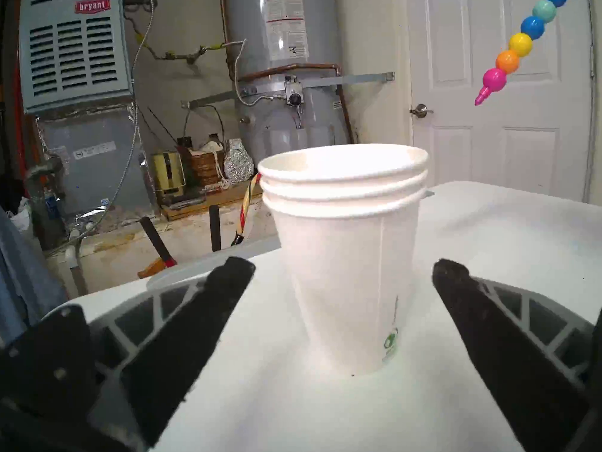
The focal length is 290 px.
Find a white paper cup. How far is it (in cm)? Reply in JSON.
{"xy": [342, 204], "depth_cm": 12.1}
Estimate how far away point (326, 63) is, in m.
1.42
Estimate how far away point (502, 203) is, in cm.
41.3
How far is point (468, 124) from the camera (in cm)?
128.2
